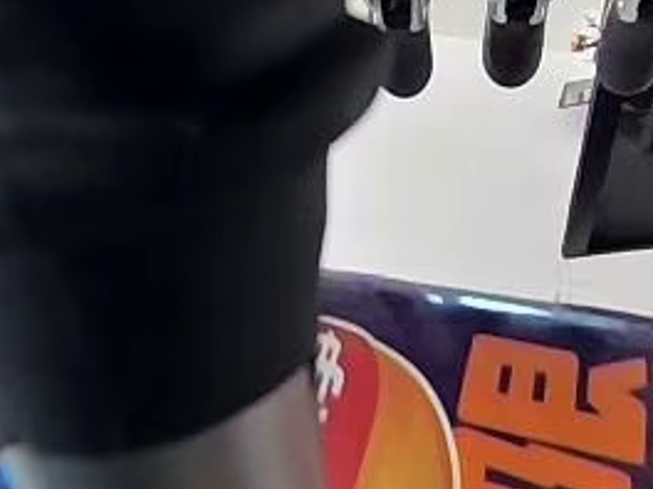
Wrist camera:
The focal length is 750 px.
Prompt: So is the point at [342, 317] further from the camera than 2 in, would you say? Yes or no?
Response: yes

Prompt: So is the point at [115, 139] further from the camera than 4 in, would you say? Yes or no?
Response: no

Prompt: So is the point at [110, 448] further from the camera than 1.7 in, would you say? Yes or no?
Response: yes

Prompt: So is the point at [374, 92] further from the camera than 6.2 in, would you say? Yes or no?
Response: no

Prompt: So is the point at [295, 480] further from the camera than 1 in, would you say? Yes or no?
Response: yes

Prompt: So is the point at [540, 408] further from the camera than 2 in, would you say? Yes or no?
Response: yes

